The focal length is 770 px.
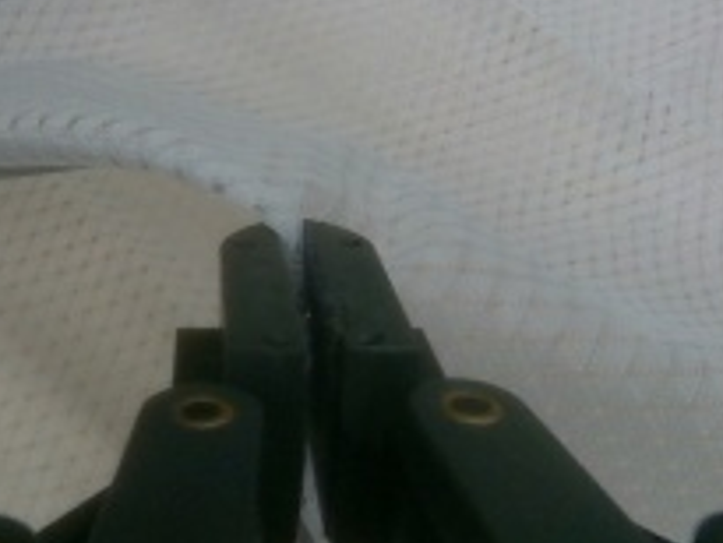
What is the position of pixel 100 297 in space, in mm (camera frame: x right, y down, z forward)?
(-68, 7, 193)

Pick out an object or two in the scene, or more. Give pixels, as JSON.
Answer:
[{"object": "mesh bag", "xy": [618, 75]}]

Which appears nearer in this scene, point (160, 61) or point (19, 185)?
point (19, 185)

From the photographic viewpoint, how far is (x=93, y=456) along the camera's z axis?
0.18 m

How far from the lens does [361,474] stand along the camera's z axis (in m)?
0.08

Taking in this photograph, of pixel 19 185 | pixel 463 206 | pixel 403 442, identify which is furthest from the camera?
pixel 463 206

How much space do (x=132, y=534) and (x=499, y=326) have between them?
0.15 metres

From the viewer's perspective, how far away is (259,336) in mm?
81

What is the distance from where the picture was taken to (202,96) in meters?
0.23

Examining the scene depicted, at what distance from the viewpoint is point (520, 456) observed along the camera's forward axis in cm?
6.7

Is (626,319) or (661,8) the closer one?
(626,319)

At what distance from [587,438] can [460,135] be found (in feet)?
0.30

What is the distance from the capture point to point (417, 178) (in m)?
0.23

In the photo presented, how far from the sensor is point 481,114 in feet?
0.79

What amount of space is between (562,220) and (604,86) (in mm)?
49

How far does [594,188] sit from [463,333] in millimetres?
70

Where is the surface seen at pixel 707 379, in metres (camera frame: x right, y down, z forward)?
(0.084, 0.026, 0.212)

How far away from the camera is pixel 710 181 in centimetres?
24.5
